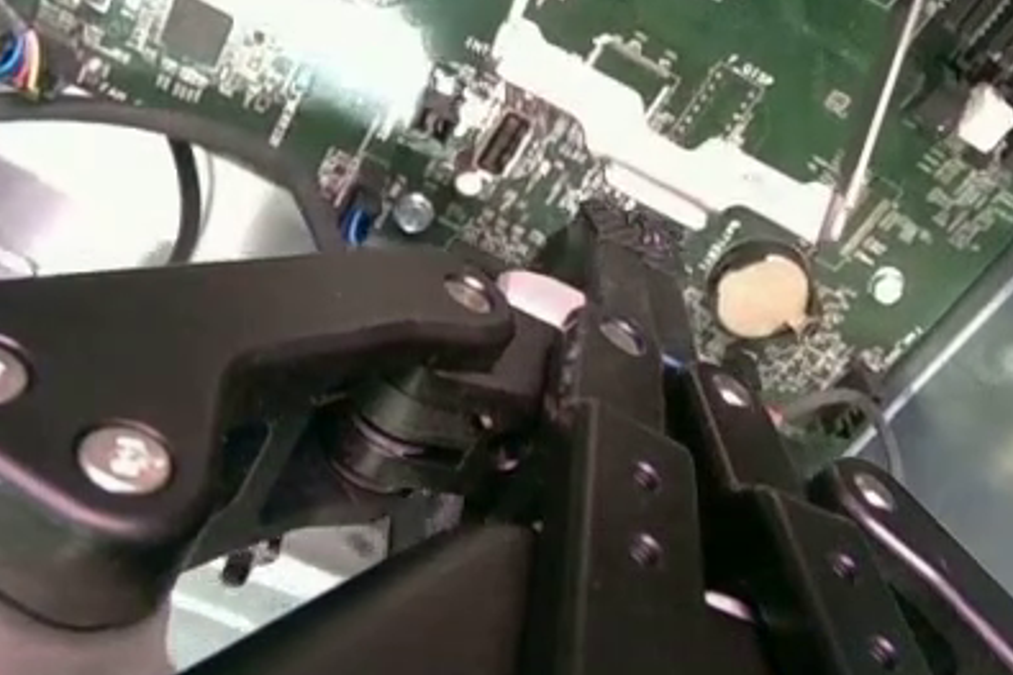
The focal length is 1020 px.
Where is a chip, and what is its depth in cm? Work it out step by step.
Location: (196, 32)
Opposite edges: (167, 18), (224, 47)
Size in the image = √((224 − 167)² + (47 − 18)²) = 64 px
Real size ≈ 1.1 cm
Depth = focal length × real size / size in the image = 1020 × 1.1 / 64 = 17.5 cm
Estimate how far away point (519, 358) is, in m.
0.12
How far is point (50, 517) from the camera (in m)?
0.06
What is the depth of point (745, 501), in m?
0.10
